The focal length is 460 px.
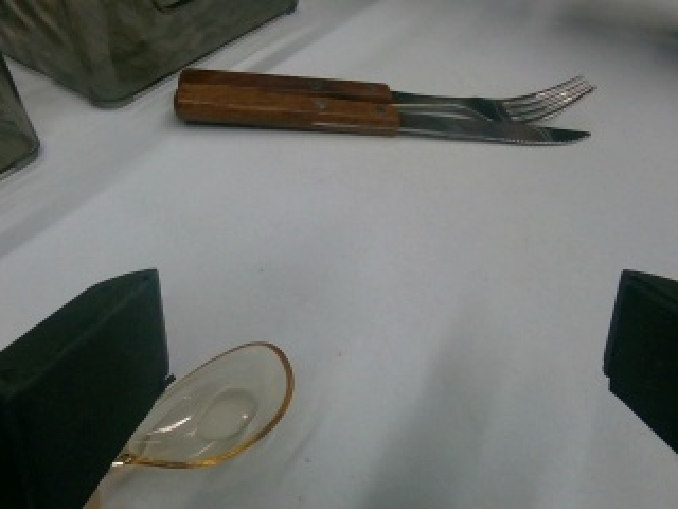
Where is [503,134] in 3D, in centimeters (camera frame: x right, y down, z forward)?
(8.1, -5.9, 22.6)

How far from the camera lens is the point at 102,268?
0.151 meters

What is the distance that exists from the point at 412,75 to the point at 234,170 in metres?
0.127

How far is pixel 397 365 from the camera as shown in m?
0.144

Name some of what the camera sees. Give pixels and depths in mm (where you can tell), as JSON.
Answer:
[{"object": "wooden-handled knife", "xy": [371, 119], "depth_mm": 208}, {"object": "clear amber plastic spoon", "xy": [206, 408]}]

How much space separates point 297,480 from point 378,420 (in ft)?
0.091

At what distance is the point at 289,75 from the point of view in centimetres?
23.9

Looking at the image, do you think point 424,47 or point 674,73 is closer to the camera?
point 424,47

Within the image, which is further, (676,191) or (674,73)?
(674,73)

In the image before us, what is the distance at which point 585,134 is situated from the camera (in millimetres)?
241

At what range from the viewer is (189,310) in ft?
0.480

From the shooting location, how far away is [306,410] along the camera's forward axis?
5.17 inches

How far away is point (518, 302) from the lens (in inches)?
6.56

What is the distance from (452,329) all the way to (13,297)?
0.139 m

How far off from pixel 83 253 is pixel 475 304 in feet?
0.445

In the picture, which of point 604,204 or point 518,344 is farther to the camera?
point 604,204

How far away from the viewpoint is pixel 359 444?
12.8 cm

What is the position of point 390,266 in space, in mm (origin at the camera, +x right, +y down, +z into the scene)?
(19, 4, 169)
